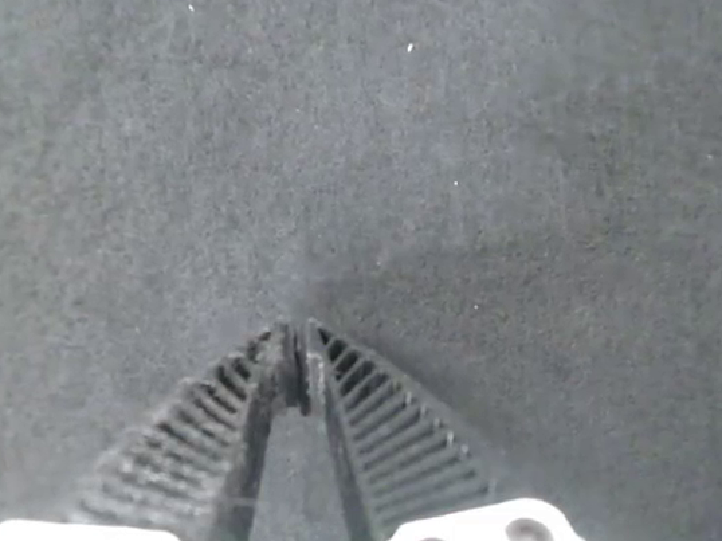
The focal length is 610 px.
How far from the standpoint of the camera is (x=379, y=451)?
0.301ft

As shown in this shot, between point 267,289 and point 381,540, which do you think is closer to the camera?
point 381,540

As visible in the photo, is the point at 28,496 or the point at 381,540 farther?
the point at 28,496

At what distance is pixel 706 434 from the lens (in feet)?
0.455

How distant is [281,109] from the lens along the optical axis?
13.4 cm

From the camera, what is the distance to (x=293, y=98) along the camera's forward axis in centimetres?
13.4

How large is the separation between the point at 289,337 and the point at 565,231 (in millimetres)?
65

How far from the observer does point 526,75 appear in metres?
0.135

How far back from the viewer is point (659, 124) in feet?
0.445

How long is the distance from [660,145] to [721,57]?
0.023m

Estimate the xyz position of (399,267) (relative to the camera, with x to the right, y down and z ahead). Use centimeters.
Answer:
(0.9, -0.1, 13.6)

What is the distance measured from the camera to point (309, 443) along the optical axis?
131 mm

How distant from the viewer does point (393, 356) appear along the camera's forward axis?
0.448 feet

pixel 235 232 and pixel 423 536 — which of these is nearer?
pixel 423 536

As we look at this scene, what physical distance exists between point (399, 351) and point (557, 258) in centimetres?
4.1

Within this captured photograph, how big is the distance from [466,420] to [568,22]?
0.297 feet

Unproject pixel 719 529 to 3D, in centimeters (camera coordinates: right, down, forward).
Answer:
(8.0, 5.8, 14.0)

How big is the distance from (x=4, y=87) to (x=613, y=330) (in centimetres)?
14.5

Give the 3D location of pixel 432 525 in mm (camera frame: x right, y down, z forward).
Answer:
(9, 32, 77)

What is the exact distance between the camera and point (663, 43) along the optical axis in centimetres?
13.5
